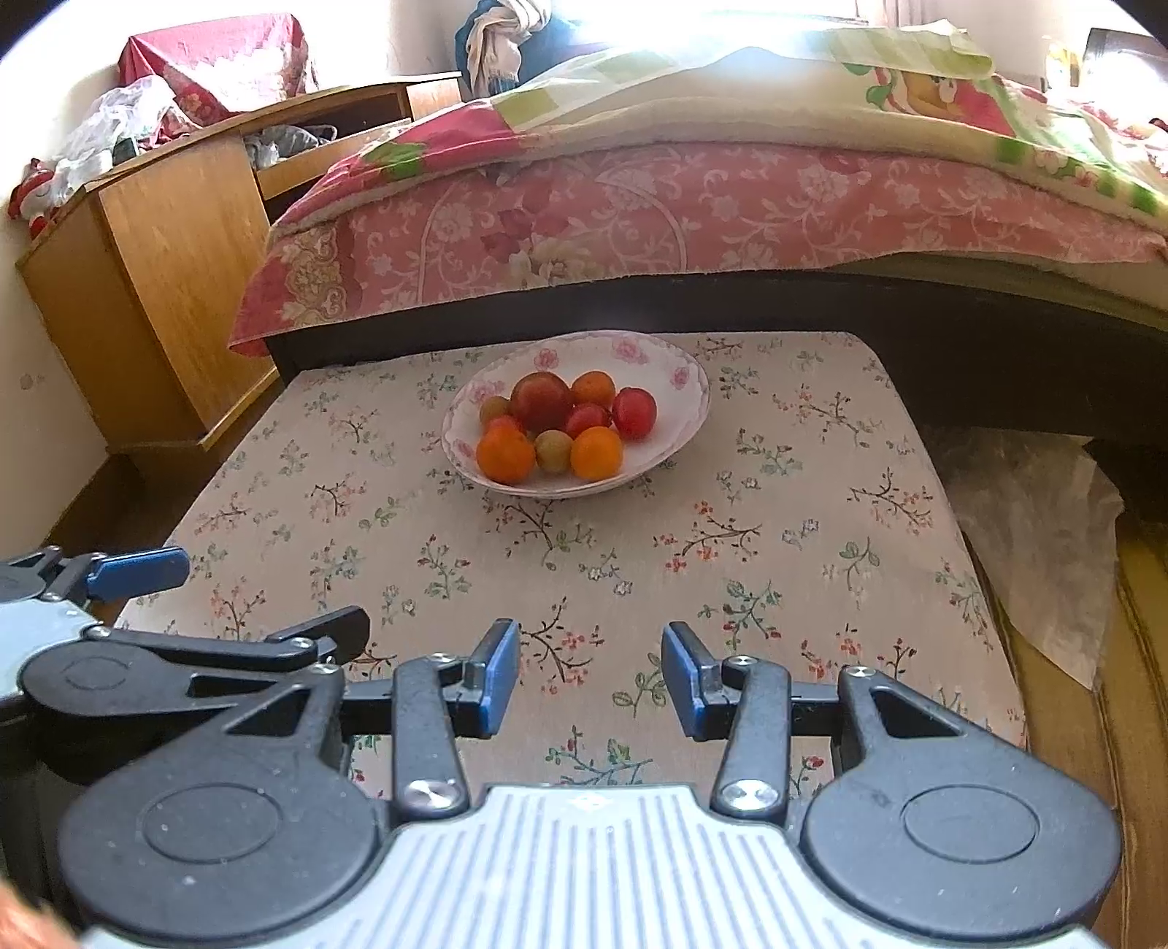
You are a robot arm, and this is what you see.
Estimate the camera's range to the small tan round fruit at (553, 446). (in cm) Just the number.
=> 33.6
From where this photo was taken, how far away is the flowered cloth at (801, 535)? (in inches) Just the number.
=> 11.4
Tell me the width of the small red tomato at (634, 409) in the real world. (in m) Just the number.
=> 0.029
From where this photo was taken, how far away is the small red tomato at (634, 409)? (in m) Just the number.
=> 0.351
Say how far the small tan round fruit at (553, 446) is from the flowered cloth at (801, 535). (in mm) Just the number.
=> 158
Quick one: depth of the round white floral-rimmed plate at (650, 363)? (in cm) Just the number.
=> 40.2
